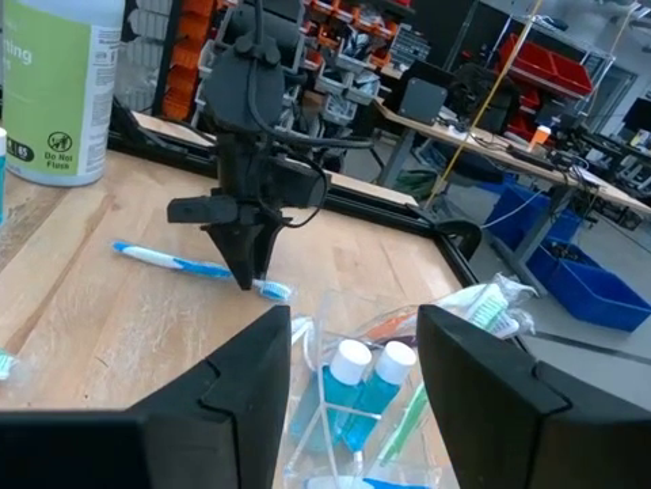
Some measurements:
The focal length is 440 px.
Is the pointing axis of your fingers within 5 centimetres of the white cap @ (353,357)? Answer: No.
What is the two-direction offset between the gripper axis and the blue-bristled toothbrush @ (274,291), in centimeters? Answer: left: 5.0, down: 15.3
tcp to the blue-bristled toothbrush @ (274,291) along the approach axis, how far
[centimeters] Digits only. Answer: 32.6
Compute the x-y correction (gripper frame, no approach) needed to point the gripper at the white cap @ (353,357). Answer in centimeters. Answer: right: 1.5, down: 10.5
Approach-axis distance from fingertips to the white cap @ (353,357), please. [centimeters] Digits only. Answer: 13.6
